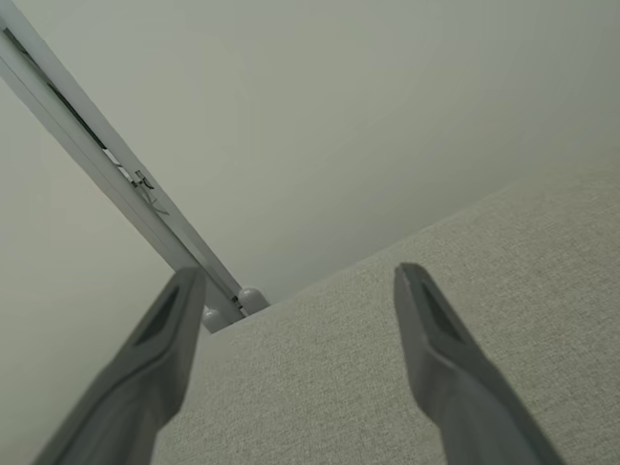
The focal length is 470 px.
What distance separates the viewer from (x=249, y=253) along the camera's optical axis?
2.513 ft

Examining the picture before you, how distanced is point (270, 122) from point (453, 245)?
342 millimetres

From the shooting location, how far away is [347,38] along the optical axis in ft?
1.985

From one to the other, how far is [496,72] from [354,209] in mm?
270

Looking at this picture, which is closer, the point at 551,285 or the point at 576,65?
the point at 551,285

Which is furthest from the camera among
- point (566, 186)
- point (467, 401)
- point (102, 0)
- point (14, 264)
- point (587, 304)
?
point (14, 264)

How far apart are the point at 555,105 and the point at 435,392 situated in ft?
2.261

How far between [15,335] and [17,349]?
0.114 feet

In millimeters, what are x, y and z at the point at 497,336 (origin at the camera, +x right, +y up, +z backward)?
(120, -68, -307)

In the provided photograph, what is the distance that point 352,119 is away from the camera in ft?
2.159

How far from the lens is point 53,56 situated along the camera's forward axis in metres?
0.597

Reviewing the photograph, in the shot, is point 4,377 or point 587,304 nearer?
point 587,304

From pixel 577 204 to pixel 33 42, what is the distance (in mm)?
642

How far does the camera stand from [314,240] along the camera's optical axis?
2.481 feet

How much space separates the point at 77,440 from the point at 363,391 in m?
0.281

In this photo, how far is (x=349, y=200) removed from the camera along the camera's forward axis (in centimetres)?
72.1

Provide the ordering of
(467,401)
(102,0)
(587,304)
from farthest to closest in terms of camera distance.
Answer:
(102,0)
(587,304)
(467,401)

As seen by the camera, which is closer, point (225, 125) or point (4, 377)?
point (225, 125)

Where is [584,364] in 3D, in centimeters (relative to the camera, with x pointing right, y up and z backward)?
(15.3, -7.4, -26.5)

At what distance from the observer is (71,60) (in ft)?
1.971

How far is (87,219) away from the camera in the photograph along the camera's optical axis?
0.708 metres

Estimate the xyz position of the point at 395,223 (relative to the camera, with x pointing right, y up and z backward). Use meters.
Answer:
(0.132, 0.013, -0.746)

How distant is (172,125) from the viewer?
2.136 ft
